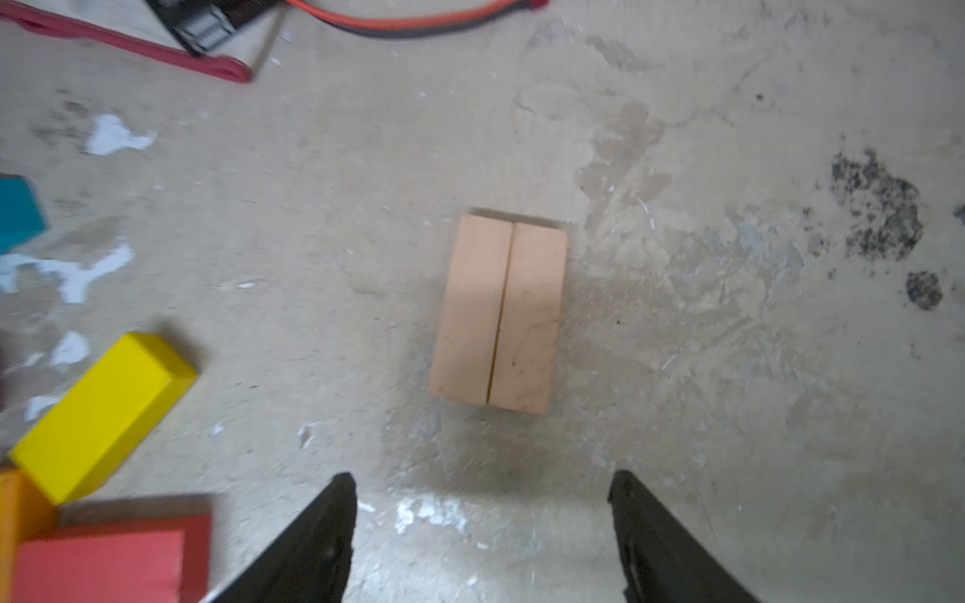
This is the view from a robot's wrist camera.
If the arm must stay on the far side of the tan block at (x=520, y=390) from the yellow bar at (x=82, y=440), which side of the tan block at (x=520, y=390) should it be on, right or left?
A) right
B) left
A
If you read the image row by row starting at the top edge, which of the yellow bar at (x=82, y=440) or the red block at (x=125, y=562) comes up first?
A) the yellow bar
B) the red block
A
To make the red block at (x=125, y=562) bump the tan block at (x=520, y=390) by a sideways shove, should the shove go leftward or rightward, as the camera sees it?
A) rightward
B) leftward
A
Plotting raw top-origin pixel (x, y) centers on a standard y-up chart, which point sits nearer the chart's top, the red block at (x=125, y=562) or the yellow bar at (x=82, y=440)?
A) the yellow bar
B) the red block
B
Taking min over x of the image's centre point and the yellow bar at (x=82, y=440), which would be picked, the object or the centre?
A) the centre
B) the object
B
